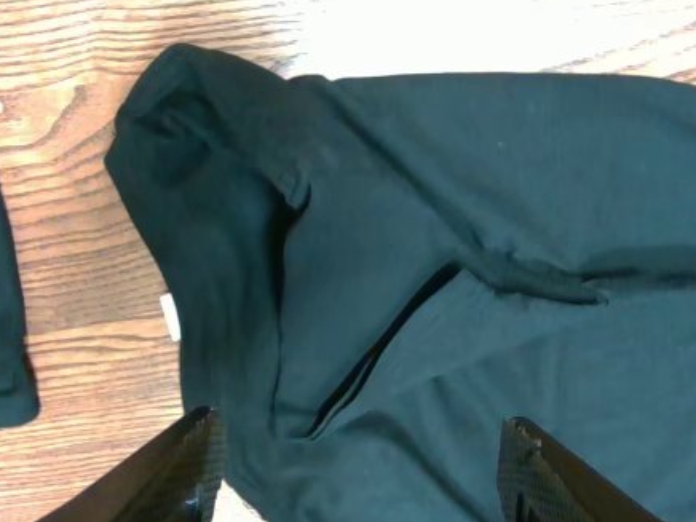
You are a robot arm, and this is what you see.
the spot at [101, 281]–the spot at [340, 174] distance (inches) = 5.5
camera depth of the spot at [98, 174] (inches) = 10.3
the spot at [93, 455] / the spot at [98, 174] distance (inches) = 6.5
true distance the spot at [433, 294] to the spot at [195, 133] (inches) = 5.8
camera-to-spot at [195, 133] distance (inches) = 9.8
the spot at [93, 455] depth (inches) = 12.2
